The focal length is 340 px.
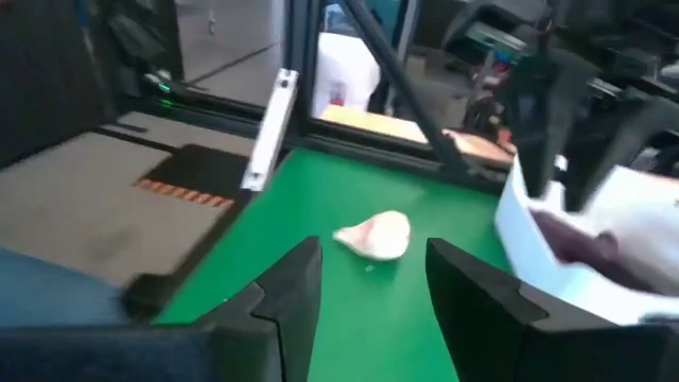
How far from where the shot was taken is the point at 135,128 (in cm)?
209.6

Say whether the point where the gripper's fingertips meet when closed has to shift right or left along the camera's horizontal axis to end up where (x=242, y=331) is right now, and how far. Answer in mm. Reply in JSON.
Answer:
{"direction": "left", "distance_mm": 23}

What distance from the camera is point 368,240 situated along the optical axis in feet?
0.994

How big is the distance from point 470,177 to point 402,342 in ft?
0.848

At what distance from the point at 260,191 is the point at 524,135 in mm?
268

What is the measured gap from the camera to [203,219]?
4.941 ft

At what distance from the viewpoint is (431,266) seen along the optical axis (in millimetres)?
98

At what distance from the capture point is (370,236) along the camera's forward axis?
0.993 ft

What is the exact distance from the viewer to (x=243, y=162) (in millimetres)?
1940

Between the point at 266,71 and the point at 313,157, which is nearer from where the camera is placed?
the point at 313,157

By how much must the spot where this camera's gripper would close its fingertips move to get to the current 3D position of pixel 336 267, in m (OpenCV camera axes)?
(-0.013, 0.048, 0.197)

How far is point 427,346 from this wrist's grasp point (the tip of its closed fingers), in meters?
0.183

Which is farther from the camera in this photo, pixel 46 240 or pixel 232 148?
pixel 232 148

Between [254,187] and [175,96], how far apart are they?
241mm

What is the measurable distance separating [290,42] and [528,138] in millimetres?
297

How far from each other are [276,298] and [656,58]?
25.0 centimetres

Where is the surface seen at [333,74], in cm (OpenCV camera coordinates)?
(-3.8, -73.8, 216.1)

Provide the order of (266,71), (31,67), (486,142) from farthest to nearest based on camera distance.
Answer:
1. (266,71)
2. (31,67)
3. (486,142)

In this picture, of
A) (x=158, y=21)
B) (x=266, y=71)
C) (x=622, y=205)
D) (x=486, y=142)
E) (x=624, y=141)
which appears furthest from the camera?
(x=266, y=71)

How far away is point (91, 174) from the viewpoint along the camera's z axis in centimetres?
165.3

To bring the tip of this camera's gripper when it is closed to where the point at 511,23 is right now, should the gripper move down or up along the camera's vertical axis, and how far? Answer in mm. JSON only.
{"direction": "up", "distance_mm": 119}

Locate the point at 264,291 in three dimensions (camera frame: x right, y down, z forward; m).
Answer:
(-0.015, 0.020, 0.069)

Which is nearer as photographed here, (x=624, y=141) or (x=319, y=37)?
(x=624, y=141)

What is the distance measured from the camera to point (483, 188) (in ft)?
1.466

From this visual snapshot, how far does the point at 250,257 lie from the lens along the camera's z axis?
30.2 cm

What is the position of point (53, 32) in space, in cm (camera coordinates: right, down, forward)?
(-146.1, -81.8, 174.4)

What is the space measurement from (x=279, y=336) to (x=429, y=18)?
343.9 cm
